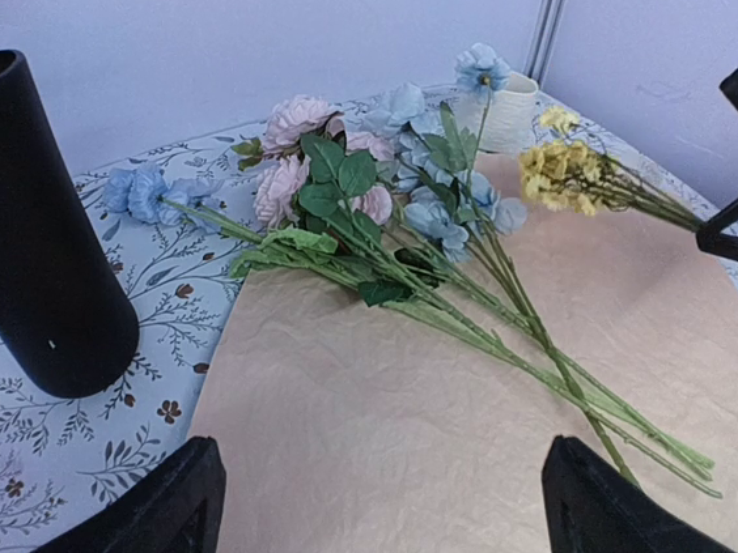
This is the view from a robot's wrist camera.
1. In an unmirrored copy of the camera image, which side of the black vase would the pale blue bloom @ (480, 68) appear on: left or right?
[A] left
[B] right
B
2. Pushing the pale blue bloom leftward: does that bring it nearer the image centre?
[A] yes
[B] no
A
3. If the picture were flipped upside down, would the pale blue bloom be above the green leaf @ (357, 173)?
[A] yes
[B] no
B
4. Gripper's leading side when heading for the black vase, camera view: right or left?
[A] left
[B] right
A
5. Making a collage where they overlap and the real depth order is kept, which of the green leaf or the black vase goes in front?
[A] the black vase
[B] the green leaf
A
